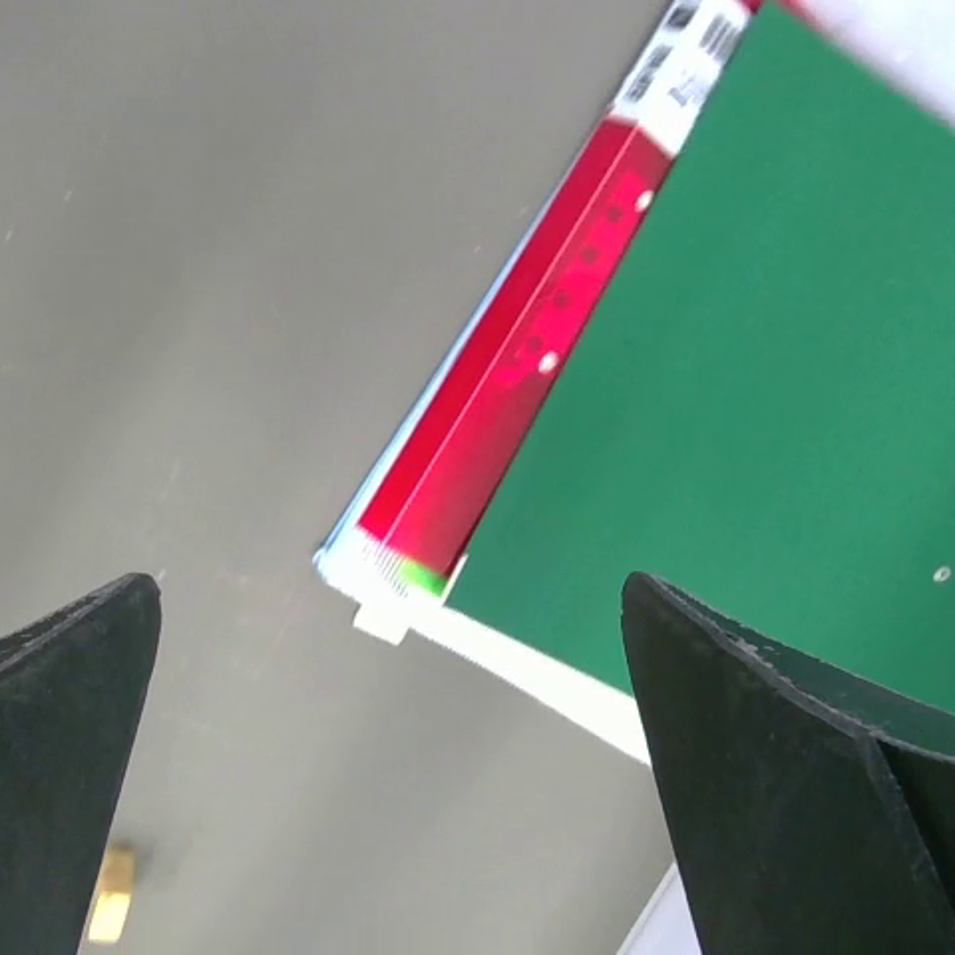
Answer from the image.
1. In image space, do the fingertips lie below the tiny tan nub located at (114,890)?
no
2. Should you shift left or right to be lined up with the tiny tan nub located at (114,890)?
left
